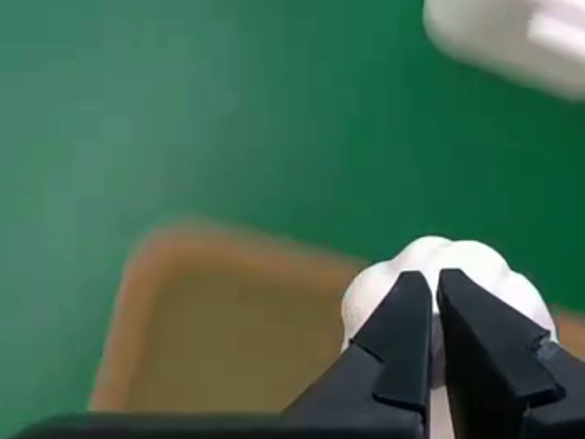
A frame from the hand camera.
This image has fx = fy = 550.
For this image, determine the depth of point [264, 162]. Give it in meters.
0.266 meters
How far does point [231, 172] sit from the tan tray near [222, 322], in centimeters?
7.5 centimeters
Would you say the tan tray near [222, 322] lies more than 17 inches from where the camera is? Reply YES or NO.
NO
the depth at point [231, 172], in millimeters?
262 millimeters
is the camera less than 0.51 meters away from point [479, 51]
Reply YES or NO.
YES
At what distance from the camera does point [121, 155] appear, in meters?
0.252 meters
